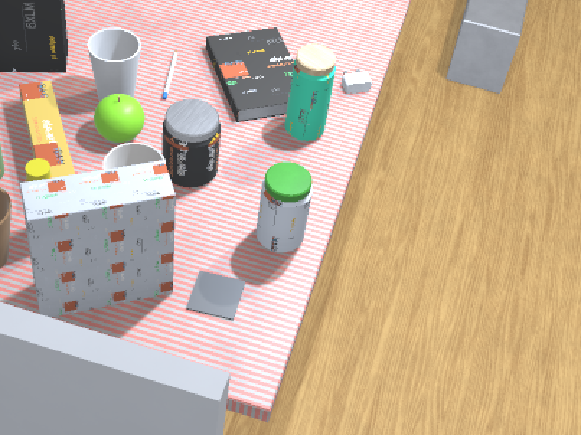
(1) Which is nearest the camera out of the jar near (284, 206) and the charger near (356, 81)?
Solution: The jar
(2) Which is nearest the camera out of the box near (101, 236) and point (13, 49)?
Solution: The box near (101, 236)
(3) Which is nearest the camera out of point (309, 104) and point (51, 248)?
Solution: Point (51, 248)
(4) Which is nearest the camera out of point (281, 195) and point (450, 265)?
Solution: Point (281, 195)
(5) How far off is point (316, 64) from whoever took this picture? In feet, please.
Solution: Around 5 ft
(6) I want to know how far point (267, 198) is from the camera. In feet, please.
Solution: Around 4 ft
